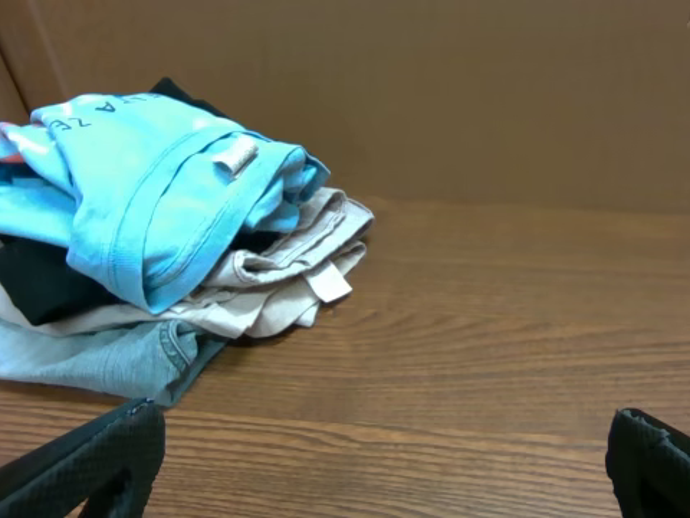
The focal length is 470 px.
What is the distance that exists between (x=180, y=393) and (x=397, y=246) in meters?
0.27

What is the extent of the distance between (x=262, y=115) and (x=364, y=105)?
12.8cm

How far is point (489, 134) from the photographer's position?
551 mm

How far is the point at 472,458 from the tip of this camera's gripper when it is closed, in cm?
21.1

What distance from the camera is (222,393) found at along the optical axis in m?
0.33

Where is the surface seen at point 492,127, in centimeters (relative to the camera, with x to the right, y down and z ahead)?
(17.7, -15.8, 54.6)

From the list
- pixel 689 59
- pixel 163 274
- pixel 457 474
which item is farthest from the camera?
pixel 689 59

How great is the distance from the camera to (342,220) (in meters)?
0.46

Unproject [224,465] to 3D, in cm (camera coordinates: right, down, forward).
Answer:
(-7.0, 12.2, 28.3)

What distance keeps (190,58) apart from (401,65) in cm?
24.8

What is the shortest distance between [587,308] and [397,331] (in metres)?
0.17

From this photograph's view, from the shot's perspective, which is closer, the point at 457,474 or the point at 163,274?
the point at 457,474

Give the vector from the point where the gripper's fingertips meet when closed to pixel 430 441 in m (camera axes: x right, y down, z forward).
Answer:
(0.046, 0.080, 0.193)

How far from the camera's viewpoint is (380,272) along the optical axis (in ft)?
1.51

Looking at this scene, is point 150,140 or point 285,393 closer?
point 285,393

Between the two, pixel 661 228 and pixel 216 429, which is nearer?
pixel 216 429

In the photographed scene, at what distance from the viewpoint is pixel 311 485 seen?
26.8cm

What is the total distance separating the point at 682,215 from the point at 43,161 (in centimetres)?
67.0

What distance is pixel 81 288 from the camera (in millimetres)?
316

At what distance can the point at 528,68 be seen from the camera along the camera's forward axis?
1.645ft

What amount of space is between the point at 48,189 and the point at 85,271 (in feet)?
0.31

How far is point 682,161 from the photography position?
52.8cm

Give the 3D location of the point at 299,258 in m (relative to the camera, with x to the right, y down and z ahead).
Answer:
(-0.036, -0.001, 0.392)

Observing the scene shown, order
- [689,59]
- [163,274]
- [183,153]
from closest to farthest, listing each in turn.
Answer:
[163,274], [183,153], [689,59]

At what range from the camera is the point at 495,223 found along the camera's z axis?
1.795ft

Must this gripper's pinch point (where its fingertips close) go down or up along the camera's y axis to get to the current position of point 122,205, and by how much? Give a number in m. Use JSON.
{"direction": "up", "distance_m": 0.068}

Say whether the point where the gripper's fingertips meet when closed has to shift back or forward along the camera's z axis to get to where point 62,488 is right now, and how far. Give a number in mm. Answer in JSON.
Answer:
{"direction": "back", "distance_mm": 23}
